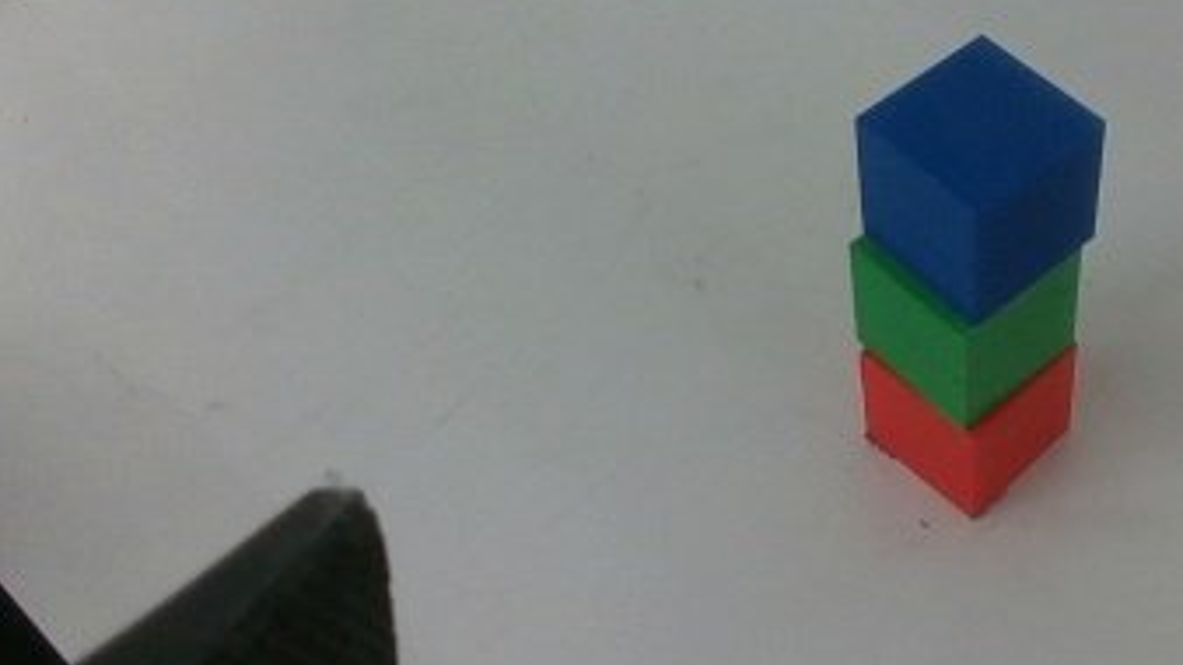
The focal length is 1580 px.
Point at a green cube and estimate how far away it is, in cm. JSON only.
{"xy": [967, 362], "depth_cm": 46.5}
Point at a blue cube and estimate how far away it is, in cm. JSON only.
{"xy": [981, 145], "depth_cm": 43.4}
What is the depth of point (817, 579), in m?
0.52
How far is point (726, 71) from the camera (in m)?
0.67
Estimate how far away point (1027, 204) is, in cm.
43.0
